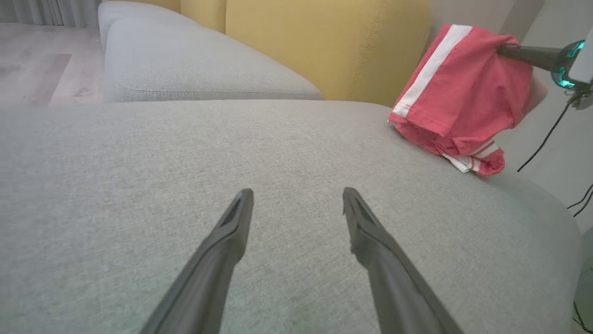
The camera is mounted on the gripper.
In this image, the depth of the garment at x=463, y=93 is roughly 29.7 cm.
The width of the garment at x=463, y=93 is 15.6 cm.
